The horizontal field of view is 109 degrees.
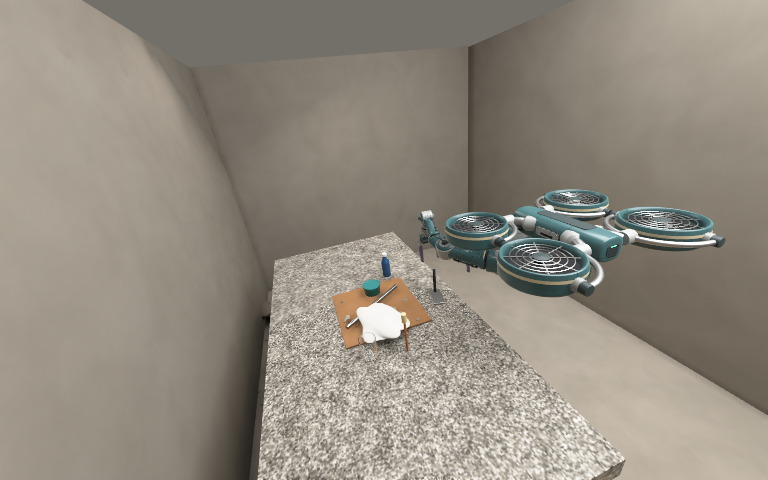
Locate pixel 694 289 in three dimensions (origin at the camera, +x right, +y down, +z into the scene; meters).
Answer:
(1.889, 0.301, 1.694)

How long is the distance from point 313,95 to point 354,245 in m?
1.593

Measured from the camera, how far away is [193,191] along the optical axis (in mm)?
1770

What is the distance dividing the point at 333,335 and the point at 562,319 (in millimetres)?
2015

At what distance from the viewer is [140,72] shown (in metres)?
1.454

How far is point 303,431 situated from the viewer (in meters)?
0.947

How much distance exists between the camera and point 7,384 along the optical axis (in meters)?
0.559

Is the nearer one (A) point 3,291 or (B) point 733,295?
(A) point 3,291

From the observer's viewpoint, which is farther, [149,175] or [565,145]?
[565,145]

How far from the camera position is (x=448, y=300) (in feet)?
4.882

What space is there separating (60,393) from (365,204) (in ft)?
9.213

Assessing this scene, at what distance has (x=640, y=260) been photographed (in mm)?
1940

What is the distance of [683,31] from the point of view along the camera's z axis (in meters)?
1.481

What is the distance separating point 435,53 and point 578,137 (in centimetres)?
171.1

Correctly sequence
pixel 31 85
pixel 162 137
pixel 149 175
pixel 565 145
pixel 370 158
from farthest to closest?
pixel 370 158
pixel 565 145
pixel 162 137
pixel 149 175
pixel 31 85

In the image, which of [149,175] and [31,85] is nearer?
[31,85]

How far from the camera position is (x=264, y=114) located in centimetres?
265.7

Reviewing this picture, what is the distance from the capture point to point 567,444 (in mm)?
818

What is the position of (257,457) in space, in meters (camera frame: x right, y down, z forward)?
(-0.747, 1.284, 1.644)

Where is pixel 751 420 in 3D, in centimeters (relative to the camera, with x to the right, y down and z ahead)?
(199.1, 97.8, 150.9)

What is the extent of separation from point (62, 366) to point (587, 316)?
300.9cm

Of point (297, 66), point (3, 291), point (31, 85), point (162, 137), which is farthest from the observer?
point (297, 66)

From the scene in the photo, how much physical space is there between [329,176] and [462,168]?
1.676 m
